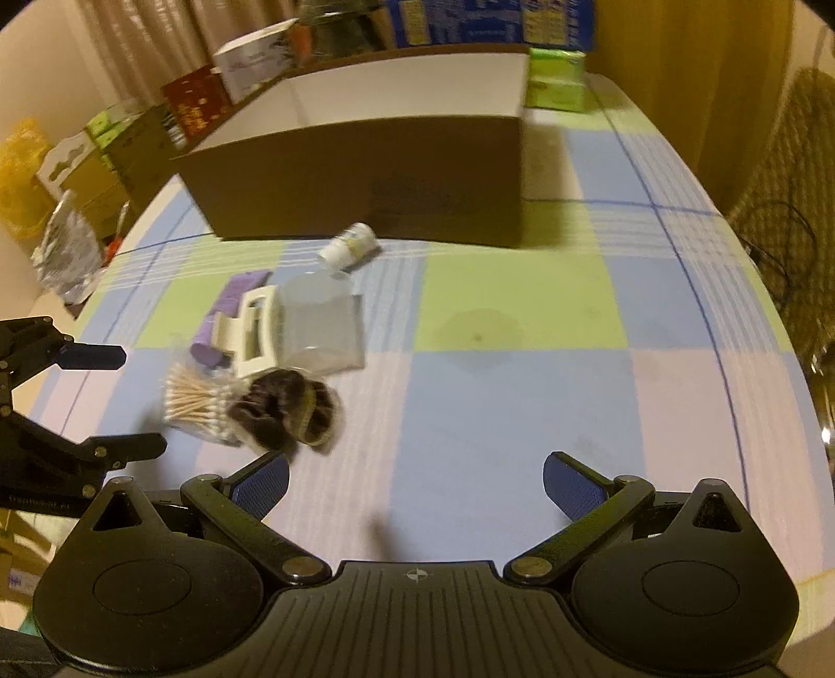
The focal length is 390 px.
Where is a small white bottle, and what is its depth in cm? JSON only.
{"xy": [358, 241], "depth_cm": 31.0}
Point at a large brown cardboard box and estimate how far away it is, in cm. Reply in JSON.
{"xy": [407, 142], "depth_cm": 24.3}
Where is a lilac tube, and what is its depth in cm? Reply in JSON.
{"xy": [233, 290], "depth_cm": 31.5}
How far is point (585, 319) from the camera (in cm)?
25.4
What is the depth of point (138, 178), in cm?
91.4
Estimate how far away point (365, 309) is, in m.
0.294
